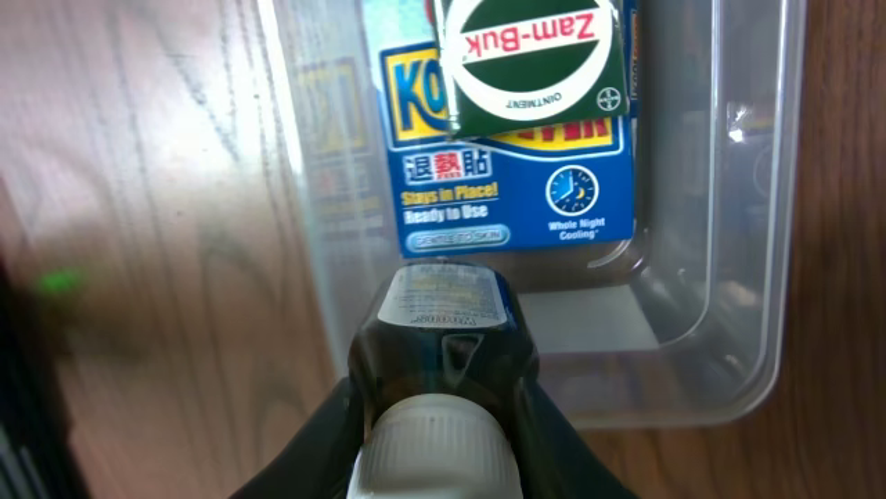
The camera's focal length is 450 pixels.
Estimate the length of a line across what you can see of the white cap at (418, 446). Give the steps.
True size ~ 2.6 cm
Endpoints: (363, 446), (510, 446)
Apparent size = 510 - 363 = 147 px
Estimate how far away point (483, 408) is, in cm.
8.7
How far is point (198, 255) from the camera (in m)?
0.266
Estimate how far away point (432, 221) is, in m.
0.201
